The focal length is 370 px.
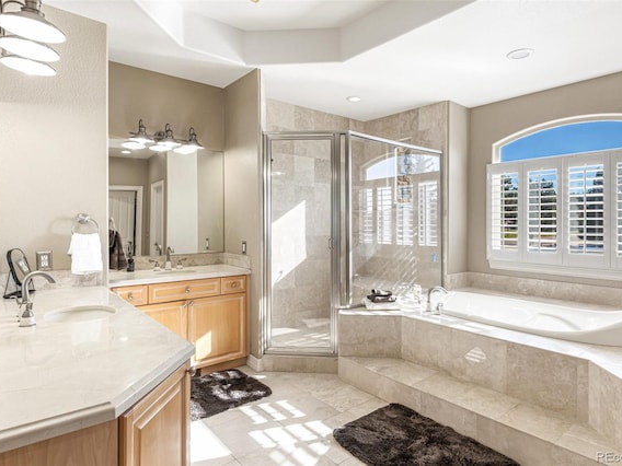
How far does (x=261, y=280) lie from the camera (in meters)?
3.42

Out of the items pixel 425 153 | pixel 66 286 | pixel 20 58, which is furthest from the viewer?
pixel 425 153

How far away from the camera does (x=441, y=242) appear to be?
4193 millimetres

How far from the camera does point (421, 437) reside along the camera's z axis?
7.53 ft

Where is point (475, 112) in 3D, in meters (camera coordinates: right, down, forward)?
(1.93, -1.41, 4.30)

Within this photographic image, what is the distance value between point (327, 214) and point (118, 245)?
181 centimetres

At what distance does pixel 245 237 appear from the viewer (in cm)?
361

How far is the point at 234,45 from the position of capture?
328 cm

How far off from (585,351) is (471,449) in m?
0.94

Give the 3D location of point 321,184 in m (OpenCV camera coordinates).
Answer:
(0.10, -0.46, 3.51)

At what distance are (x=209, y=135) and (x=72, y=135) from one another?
4.78 ft

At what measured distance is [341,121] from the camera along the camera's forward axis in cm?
489

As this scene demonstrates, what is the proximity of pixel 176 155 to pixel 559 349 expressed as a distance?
3519mm

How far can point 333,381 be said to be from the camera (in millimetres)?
3181

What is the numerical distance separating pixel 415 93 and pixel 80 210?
10.9 feet

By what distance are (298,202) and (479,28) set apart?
6.48ft

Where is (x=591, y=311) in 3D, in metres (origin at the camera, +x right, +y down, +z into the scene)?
(2.37, 0.66, 3.10)

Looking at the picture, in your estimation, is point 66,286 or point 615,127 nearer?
point 66,286

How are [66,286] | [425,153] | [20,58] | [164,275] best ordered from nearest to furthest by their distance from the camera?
1. [20,58]
2. [66,286]
3. [164,275]
4. [425,153]

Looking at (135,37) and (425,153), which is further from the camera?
(425,153)

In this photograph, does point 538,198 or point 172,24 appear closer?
point 172,24

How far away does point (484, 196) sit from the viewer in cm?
420

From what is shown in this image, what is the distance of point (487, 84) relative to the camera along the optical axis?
3.62 meters
